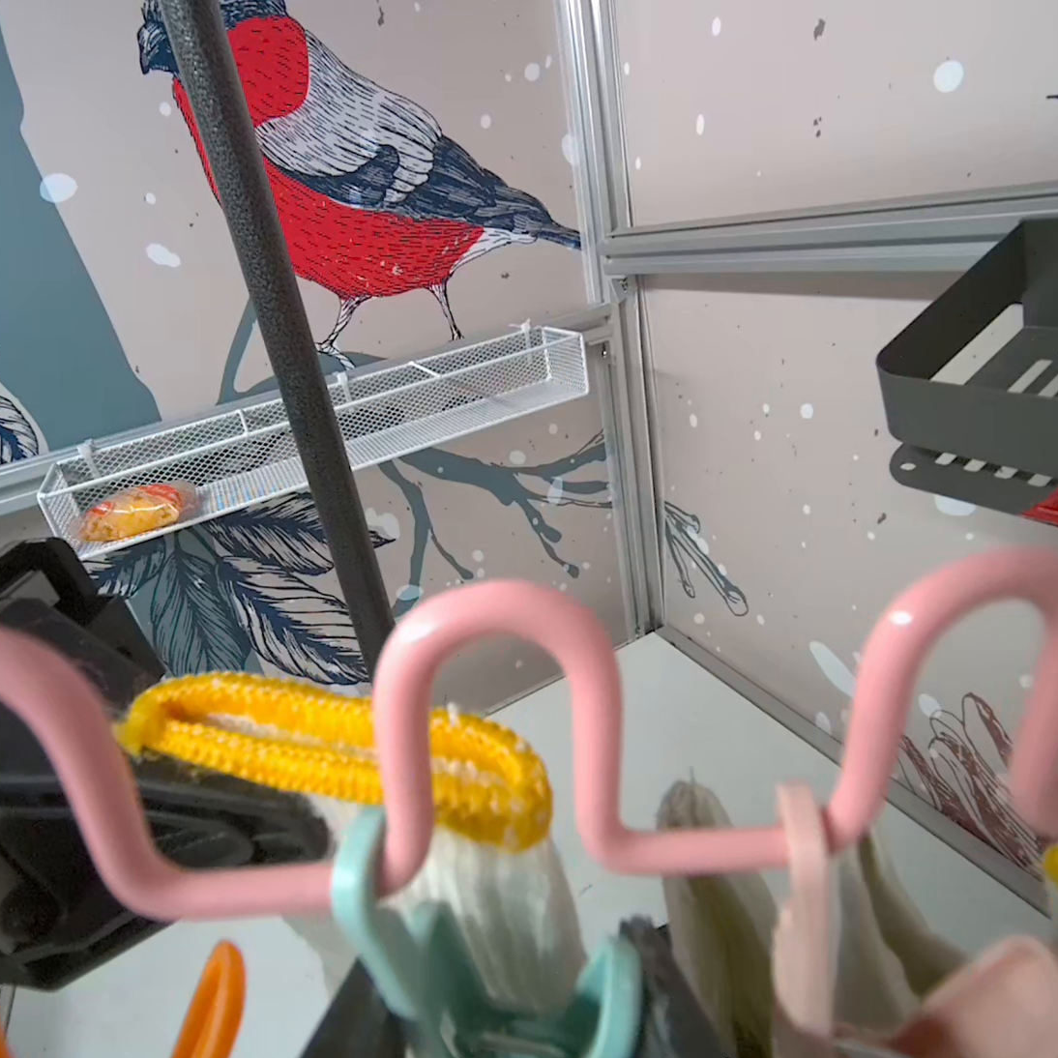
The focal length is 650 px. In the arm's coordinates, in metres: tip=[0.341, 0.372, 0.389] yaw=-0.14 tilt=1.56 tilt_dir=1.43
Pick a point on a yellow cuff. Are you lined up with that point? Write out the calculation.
Yellow cuff: pixel (338, 755)
Spot straight below the gripper: (511, 945)
Error right in the picture ≈ -0.023 m
Error up in the picture ≈ 0.015 m
Picture right, in the arm's axes = (cos(yaw), sin(yaw)) = (cos(-0.14), sin(-0.14)) = (0.990, -0.140)
Picture up, in the arm's axes = (-sin(yaw), cos(yaw)) = (0.140, 0.990)
Move = error right · picture right + error up · picture up = -0.023 · (0.990, -0.140) + 0.015 · (0.140, 0.990) = (-0.021, 0.018) m
Target = tip + move = (0.341, 0.372) + (-0.021, 0.018) = (0.320, 0.390) m
Length of the move = √((-0.021)² + 0.018²) = 0.028 m
Lined up (within 0.02 m)? 0.028 ≥ 0.02, so no
